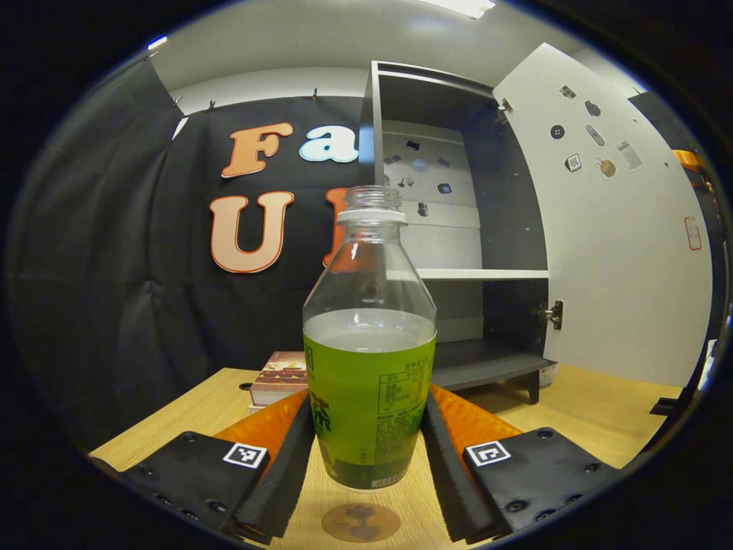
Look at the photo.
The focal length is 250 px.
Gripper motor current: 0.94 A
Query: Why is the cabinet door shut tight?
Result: It isn't shut; the cabinet door is wide open.
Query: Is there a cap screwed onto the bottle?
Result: No, the top of the bottle is open.
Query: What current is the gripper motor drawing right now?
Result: 0.94 A
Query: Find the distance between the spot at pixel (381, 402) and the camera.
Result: 9.0 cm
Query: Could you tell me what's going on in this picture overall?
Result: A gripper with black and orange fingers is around a clear plastic bottle with a green label, above a light wooden surface. Behind it stand an open cabinet with stickers on its door and a black cloth backdrop with large decorative letters. The view is a round fisheye image with dark edges.
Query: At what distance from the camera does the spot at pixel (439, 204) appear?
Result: 67.9 cm
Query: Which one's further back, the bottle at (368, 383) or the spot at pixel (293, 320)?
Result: The spot at pixel (293, 320)
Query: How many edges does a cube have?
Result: Twelve edges
